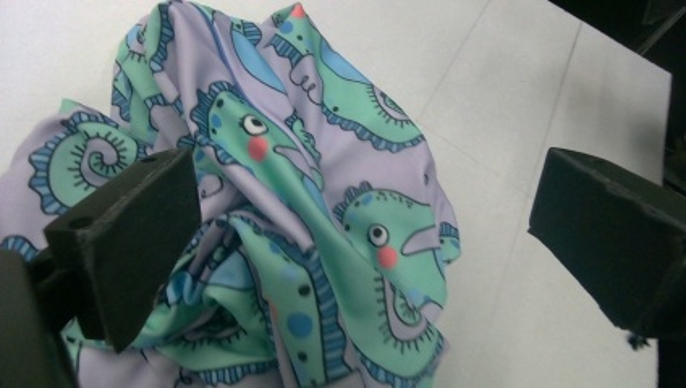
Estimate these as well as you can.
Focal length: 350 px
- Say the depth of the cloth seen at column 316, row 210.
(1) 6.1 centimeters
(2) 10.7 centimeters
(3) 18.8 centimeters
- 2
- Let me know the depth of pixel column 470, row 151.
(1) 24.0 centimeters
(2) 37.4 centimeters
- 1
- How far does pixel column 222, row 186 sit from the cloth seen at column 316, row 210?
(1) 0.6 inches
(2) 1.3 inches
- 2
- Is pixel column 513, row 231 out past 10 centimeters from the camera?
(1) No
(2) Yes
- 2
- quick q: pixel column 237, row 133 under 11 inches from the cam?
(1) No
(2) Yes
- 2
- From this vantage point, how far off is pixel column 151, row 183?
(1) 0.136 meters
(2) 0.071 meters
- 2
